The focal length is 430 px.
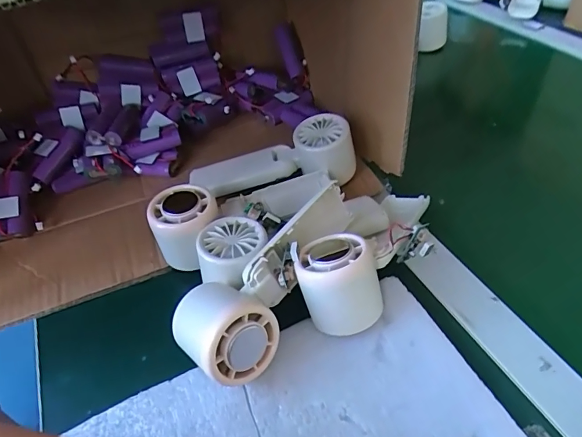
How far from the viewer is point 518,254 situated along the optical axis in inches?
47.91

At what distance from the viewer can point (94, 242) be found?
411 millimetres

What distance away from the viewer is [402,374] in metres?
0.29

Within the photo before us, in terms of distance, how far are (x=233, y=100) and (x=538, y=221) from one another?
988mm

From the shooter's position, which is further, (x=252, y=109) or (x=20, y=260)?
(x=252, y=109)

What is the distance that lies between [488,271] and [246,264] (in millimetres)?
1113

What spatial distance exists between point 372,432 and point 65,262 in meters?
0.30

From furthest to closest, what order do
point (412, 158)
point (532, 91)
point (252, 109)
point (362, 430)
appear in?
point (412, 158), point (532, 91), point (252, 109), point (362, 430)

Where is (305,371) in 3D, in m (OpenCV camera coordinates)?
(0.010, 0.105, 0.297)

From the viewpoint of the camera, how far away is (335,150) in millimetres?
395

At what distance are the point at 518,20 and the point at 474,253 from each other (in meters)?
0.68

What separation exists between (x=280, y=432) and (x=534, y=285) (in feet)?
4.03

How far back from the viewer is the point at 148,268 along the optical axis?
0.38 metres

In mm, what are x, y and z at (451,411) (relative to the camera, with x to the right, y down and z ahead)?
(101, 121, 270)

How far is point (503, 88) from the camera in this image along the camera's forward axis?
78.0 centimetres

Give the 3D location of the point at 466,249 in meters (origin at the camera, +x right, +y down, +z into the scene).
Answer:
(0.487, 0.086, 1.189)

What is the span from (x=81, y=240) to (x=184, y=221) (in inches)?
5.72

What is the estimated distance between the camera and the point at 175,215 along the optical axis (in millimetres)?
338

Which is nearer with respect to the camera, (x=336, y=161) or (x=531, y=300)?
(x=336, y=161)

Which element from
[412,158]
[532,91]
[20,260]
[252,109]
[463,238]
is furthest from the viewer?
[463,238]

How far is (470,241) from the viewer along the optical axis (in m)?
1.17

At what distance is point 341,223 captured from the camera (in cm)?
35.3

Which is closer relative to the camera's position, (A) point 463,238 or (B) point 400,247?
(B) point 400,247
